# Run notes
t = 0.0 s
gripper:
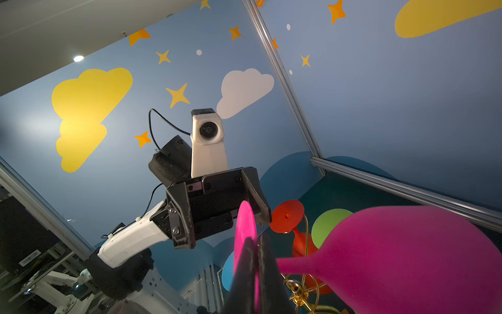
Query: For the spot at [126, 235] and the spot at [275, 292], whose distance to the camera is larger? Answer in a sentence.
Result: For the spot at [126, 235] versus the spot at [275, 292], the deeper object is the spot at [126, 235].
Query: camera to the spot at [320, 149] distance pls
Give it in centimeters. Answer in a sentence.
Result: The estimated depth of the spot at [320, 149] from the camera is 91.2 centimeters.
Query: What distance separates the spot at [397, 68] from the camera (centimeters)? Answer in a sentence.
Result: Relative to the camera, the spot at [397, 68] sits at a depth of 43.4 centimeters.
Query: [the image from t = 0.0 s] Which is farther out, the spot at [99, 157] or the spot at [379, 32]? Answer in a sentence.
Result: Of the pair the spot at [99, 157] and the spot at [379, 32], the one farther out is the spot at [99, 157].
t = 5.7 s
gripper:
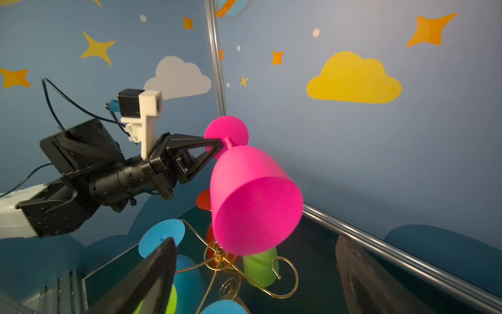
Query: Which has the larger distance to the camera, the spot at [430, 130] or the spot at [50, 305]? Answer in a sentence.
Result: Between the spot at [50, 305] and the spot at [430, 130], the one that lies farther from the camera is the spot at [50, 305].
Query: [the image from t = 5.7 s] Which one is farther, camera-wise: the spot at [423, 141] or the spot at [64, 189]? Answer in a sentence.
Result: Of the spot at [423, 141] and the spot at [64, 189], the one sitting further away is the spot at [423, 141].
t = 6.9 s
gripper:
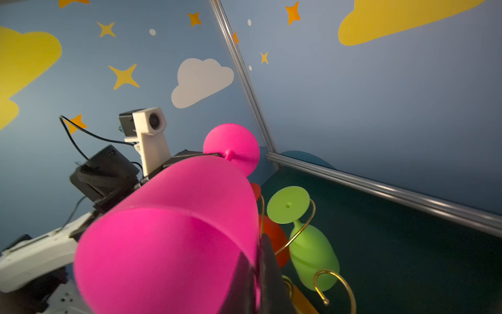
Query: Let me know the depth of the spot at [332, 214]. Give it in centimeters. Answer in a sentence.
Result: The distance between the lens and the spot at [332, 214] is 63.1 centimeters.
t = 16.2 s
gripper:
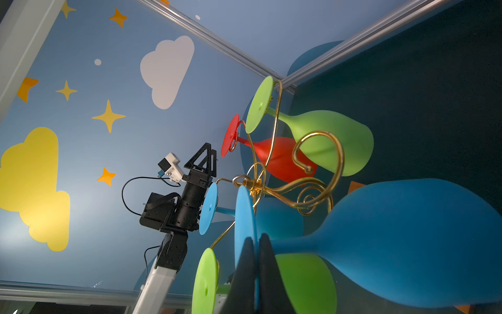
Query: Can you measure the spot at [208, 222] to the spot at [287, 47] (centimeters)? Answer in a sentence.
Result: From the spot at [208, 222] to the spot at [287, 47] it is 64.8 centimeters.
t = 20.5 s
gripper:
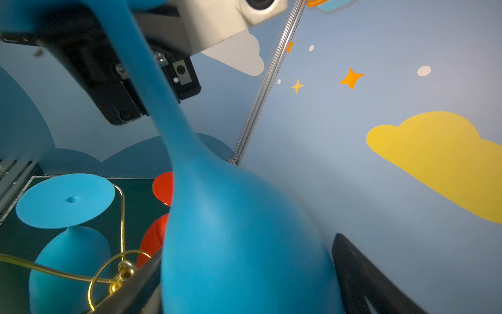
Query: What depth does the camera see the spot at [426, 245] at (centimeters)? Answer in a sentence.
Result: The estimated depth of the spot at [426, 245] from the camera is 34.5 centimeters.
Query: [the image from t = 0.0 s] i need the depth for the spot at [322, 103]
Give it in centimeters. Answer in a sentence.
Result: From the lens, the spot at [322, 103] is about 72.5 centimeters away.
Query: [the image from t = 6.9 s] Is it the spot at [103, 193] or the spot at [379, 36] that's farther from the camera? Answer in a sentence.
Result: Between the spot at [103, 193] and the spot at [379, 36], the object deeper in the scene is the spot at [379, 36].
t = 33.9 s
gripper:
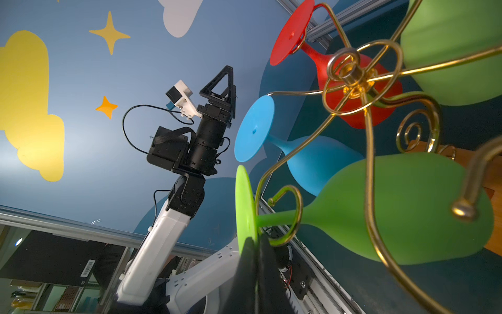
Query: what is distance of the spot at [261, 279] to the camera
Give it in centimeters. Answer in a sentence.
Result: The depth at the spot at [261, 279] is 7.0 centimeters.
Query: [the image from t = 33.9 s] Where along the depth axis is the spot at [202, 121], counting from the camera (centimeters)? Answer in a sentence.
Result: The depth of the spot at [202, 121] is 36.7 centimeters.
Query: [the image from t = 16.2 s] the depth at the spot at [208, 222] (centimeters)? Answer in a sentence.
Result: From where the picture was taken, the spot at [208, 222] is about 26.4 centimeters away.
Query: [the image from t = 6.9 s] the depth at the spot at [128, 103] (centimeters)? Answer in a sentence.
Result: The spot at [128, 103] sits 64.4 centimeters from the camera.
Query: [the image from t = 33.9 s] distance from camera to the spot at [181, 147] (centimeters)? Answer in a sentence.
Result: From the lens, the spot at [181, 147] is about 34.4 centimeters away.
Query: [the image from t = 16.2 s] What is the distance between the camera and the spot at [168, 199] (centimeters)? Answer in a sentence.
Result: The spot at [168, 199] sits 43.3 centimeters from the camera.
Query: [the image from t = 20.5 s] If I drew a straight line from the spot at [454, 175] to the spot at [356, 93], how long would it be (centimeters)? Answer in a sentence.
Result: Taking depth into account, the spot at [454, 175] and the spot at [356, 93] are 26.2 centimeters apart.
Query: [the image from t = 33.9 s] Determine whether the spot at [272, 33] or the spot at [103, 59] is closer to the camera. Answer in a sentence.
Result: In the depth comparison of the spot at [272, 33] and the spot at [103, 59], the closer one is the spot at [103, 59].
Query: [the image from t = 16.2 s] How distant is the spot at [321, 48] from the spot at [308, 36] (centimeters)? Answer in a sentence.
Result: distance from the spot at [308, 36] to the spot at [321, 48] is roughly 6.7 centimeters
